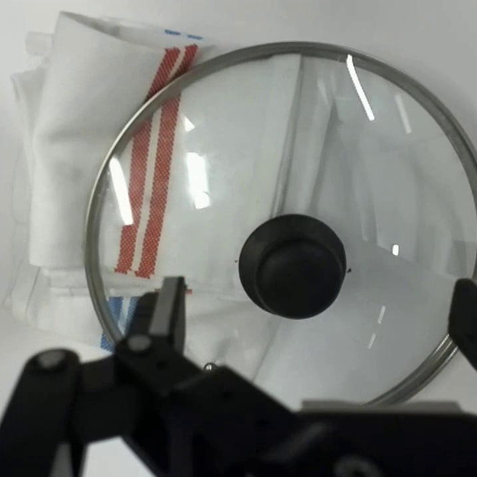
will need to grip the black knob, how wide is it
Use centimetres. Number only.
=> 5.8
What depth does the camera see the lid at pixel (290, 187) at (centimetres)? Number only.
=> 29.8
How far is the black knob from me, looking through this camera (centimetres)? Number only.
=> 25.8
